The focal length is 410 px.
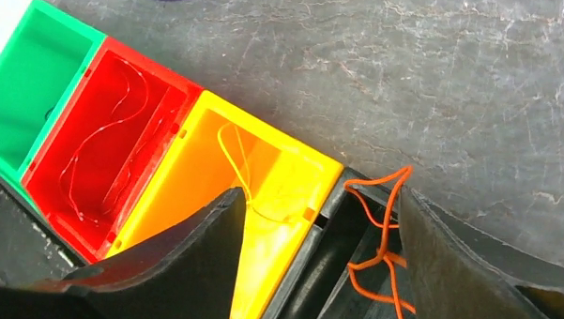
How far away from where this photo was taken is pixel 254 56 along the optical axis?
380 mm

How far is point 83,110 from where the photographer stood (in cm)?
35.7

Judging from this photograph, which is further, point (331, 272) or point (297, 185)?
point (297, 185)

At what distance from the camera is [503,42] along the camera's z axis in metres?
0.282

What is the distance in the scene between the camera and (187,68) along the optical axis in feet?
1.357

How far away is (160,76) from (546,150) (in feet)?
0.922

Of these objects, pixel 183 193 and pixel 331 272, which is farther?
pixel 183 193

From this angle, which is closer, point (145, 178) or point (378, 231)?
point (378, 231)

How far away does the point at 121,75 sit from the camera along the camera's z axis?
365mm

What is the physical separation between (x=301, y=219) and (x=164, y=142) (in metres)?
0.206

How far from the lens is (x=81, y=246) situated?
0.368m

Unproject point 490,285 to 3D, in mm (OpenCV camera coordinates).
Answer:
(35, 21, 65)

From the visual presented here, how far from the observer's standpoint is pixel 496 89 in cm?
27.7

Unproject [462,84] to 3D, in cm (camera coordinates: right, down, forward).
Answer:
(13.5, -5.6, 28.9)

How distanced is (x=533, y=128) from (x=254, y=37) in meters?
0.251

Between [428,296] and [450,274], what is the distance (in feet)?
0.075

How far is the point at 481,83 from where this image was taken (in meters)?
0.283

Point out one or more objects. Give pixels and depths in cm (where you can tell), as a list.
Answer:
- black bin [342, 297]: 29.4 cm
- thin orange cable [384, 236]
- yellow cable [234, 157]
